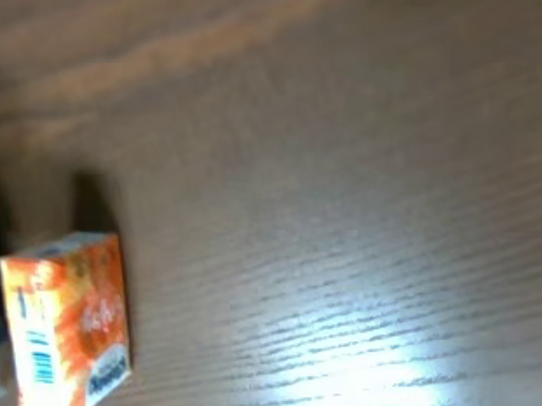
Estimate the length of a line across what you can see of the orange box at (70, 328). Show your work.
Actual span: about 5.2 cm
Edge pixels: (10, 337), (126, 321)
Span in pixels = sqrt((126 - 10)^2 + (337 - 321)^2) = 117 px
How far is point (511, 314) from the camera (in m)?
0.235
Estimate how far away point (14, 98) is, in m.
0.262
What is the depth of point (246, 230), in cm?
25.3
